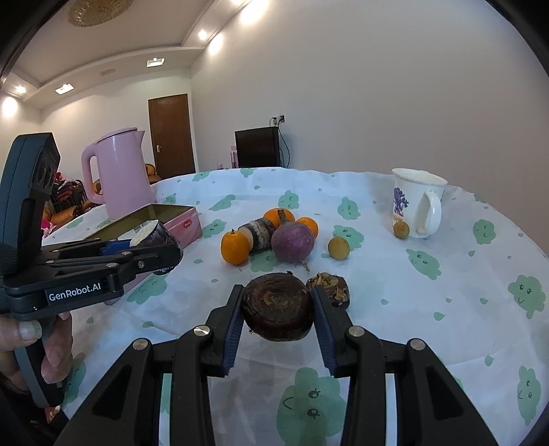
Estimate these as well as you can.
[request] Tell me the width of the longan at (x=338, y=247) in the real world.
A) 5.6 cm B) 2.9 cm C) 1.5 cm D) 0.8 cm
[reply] B
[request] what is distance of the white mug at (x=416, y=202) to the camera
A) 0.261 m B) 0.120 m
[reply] A
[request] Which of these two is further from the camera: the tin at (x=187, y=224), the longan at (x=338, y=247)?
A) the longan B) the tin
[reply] B
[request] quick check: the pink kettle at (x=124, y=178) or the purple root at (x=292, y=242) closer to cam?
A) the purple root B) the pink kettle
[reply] A
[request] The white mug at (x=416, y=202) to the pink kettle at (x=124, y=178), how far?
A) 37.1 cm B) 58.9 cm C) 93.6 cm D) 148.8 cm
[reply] B
